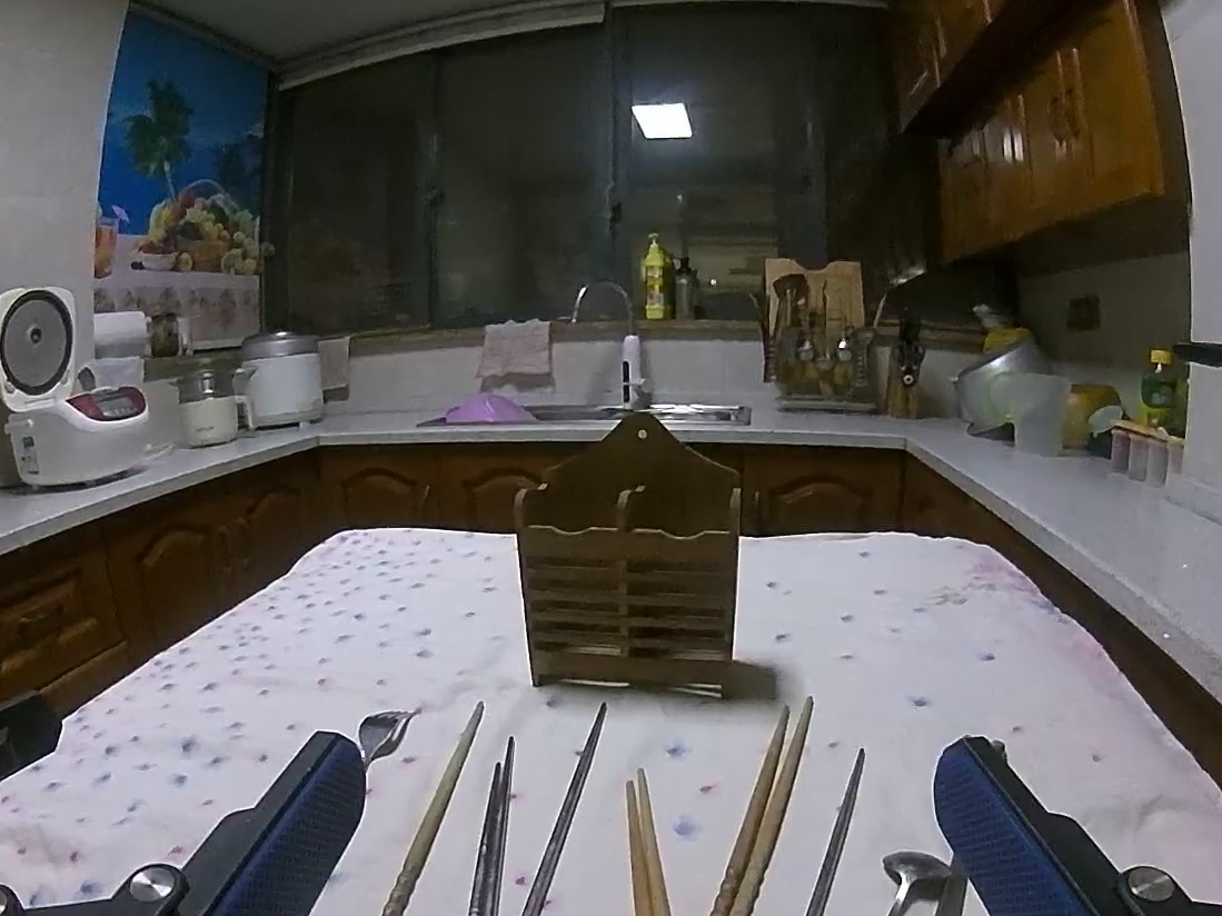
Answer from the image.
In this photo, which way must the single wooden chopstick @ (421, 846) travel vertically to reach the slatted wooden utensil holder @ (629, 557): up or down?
up
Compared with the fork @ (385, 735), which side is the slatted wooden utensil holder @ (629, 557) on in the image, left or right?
right
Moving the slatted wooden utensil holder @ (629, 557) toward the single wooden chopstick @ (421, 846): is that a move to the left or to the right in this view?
left
